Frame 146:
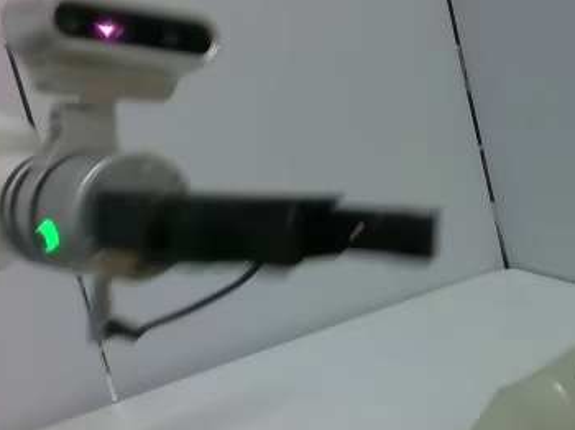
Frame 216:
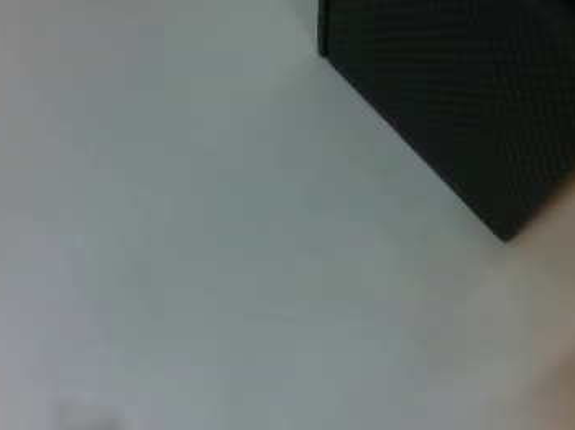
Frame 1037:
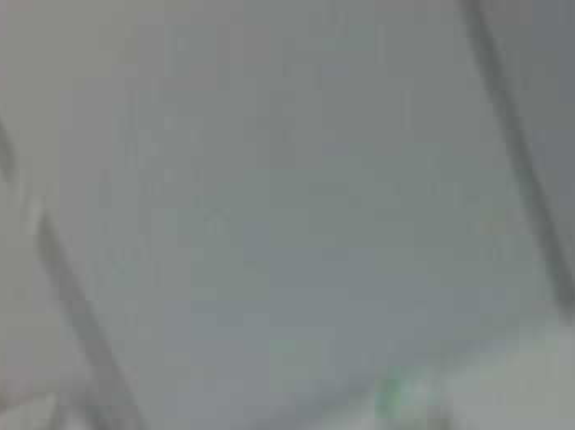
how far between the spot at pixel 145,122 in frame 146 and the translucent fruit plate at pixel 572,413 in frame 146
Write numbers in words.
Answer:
Four hundred ninety-eight millimetres
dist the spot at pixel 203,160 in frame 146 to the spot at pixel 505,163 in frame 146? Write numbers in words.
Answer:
Two hundred ninety-five millimetres
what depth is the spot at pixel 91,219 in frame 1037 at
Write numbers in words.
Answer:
Eight hundred eighteen millimetres
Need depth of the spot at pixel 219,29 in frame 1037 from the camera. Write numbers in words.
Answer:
Eight hundred thirteen millimetres
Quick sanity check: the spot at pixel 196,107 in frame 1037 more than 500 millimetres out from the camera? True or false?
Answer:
True
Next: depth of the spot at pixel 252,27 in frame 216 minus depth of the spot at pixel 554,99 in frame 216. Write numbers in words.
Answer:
Ninety-five millimetres
